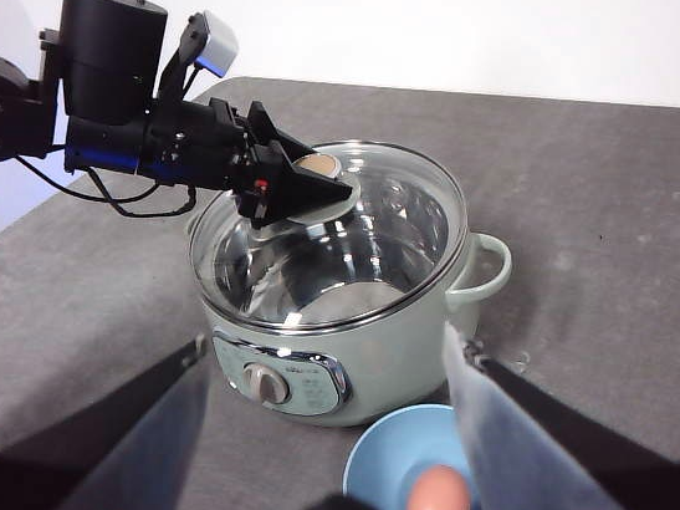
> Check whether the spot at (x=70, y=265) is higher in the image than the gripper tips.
yes
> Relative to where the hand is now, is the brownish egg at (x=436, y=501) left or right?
right
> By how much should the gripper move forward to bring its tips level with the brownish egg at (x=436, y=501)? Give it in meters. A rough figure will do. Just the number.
0.17
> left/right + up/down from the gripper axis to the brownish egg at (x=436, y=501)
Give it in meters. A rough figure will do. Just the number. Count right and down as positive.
0.07, 0.22
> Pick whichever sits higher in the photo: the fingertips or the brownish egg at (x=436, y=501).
the fingertips
